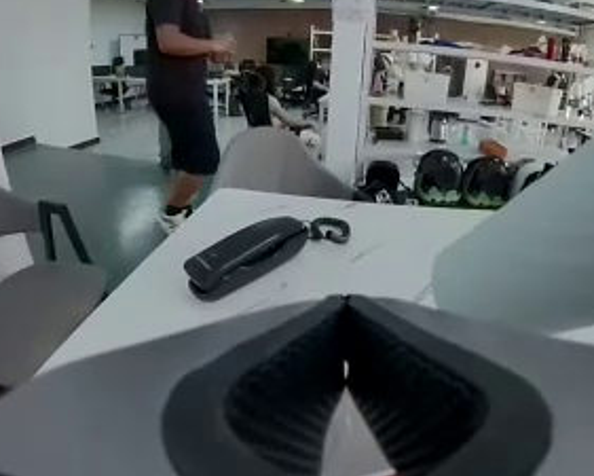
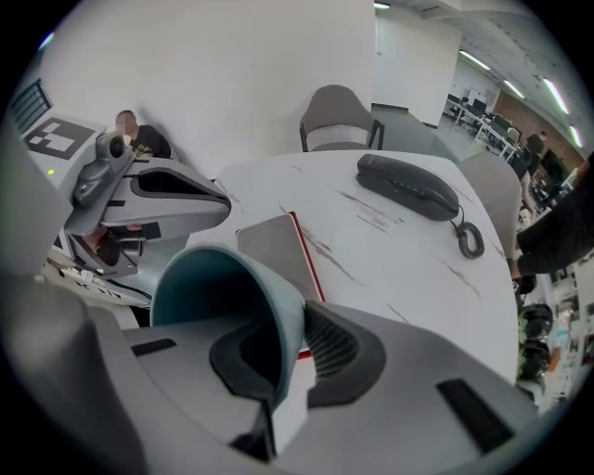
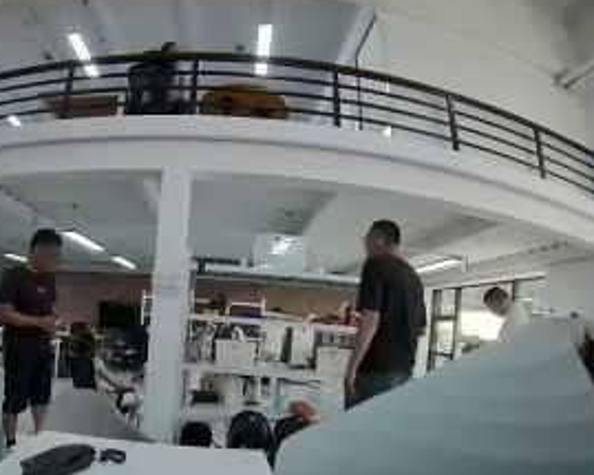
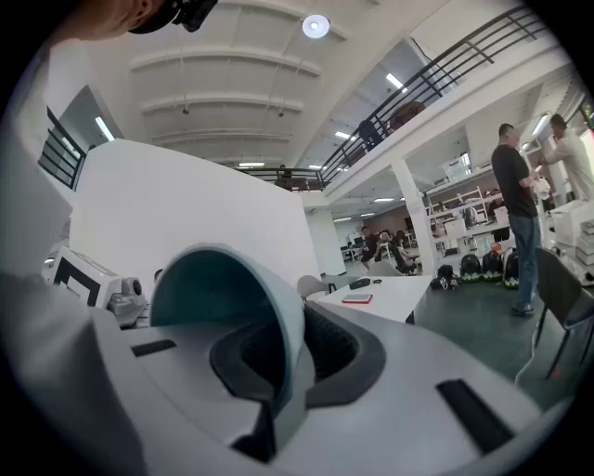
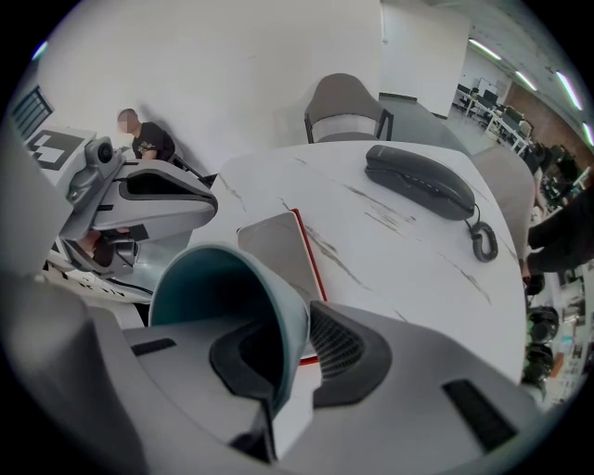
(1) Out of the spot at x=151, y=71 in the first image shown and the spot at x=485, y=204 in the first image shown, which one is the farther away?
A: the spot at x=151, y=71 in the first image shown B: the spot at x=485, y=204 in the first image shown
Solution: B
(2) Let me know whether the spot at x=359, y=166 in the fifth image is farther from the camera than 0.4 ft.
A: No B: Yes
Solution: B
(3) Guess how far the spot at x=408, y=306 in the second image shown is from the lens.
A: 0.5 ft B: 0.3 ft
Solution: A
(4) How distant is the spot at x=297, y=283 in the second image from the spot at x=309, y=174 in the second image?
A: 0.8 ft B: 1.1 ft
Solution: A
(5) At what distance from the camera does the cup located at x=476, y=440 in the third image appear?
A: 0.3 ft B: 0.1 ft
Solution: A
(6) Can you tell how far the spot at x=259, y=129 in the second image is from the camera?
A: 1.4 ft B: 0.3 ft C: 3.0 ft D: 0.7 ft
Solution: C
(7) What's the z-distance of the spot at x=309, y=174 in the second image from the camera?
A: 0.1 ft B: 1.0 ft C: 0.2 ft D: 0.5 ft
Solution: B
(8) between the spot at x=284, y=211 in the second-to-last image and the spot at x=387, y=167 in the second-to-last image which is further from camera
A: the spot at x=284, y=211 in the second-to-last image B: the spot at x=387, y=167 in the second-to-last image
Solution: B
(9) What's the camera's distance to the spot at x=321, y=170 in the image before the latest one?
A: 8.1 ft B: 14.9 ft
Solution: B
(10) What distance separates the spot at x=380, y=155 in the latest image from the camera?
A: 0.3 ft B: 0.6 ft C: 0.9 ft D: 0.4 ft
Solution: B
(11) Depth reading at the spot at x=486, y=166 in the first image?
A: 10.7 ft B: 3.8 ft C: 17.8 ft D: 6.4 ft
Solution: D
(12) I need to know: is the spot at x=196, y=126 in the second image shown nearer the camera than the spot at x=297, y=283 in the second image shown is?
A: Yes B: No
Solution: B
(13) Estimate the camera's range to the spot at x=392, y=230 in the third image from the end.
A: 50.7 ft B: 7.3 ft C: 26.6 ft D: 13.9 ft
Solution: B
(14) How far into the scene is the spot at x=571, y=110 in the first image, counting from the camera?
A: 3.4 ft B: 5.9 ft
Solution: B
